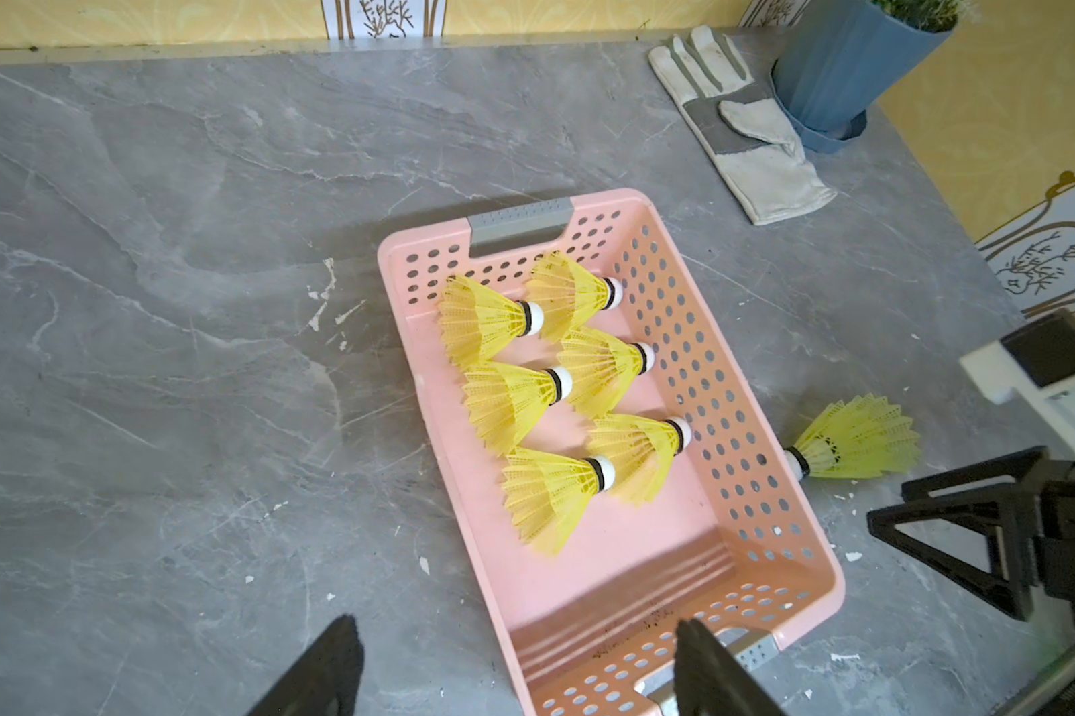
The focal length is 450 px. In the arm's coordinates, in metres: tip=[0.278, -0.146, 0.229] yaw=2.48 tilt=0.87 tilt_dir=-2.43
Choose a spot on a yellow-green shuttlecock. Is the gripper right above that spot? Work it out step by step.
Yellow-green shuttlecock: pixel (512, 395)
Where the gripper would land: (434, 602)
Error right in the picture ≈ 0.040 m
Error up in the picture ≈ 0.118 m
Picture right, in the arm's axes = (cos(yaw), sin(yaw)) = (cos(2.48), sin(2.48)) = (-0.789, 0.614)
Picture up, in the arm's axes = (-sin(yaw), cos(yaw)) = (-0.614, -0.789)
Move = error right · picture right + error up · picture up = 0.040 · (-0.789, 0.614) + 0.118 · (-0.614, -0.789) = (-0.104, -0.069) m
Target = tip + move = (0.278, -0.146) + (-0.104, -0.069) = (0.174, -0.215) m
Distance to move = √((-0.104)² + (-0.069)²) = 0.125 m
Lined up (within 0.02 m)? 0.125 ≥ 0.02, so no
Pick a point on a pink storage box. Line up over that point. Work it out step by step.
Pink storage box: pixel (722, 554)
Where the gripper would land: (434, 602)
Error right in the picture ≈ 0.220 m
Error up in the picture ≈ 0.029 m
Picture right, in the arm's axes = (cos(yaw), sin(yaw)) = (cos(2.48), sin(2.48)) = (-0.789, 0.614)
Picture up, in the arm's axes = (-sin(yaw), cos(yaw)) = (-0.614, -0.789)
Move = error right · picture right + error up · picture up = 0.220 · (-0.789, 0.614) + 0.029 · (-0.614, -0.789) = (-0.191, 0.112) m
Target = tip + move = (0.278, -0.146) + (-0.191, 0.112) = (0.087, -0.034) m
Distance to move = √((-0.191)² + 0.112²) = 0.221 m
Lined up before moving (within 0.02 m)? 0.221 ≥ 0.02, so no
